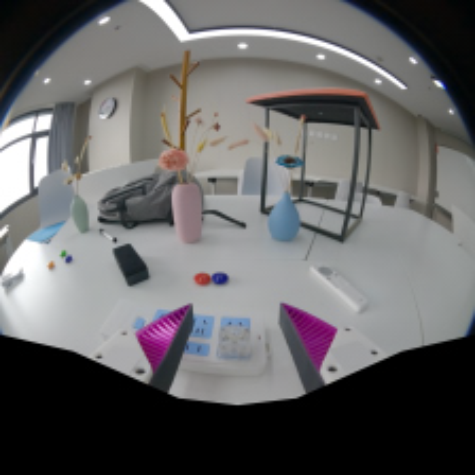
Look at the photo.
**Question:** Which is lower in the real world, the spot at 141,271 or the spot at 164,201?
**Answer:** the spot at 141,271

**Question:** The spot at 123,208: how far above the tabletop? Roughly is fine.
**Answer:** 73 mm

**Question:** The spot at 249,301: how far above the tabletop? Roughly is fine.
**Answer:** 0 mm

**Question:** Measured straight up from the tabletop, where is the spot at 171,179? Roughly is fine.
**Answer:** 150 mm

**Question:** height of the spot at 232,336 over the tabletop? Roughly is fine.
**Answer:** 48 mm

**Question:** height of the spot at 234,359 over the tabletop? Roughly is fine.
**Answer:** 34 mm

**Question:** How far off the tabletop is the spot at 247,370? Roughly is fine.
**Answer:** 26 mm

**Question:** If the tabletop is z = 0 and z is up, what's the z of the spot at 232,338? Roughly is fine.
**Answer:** 47 mm

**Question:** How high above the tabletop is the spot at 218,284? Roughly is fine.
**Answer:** 0 mm

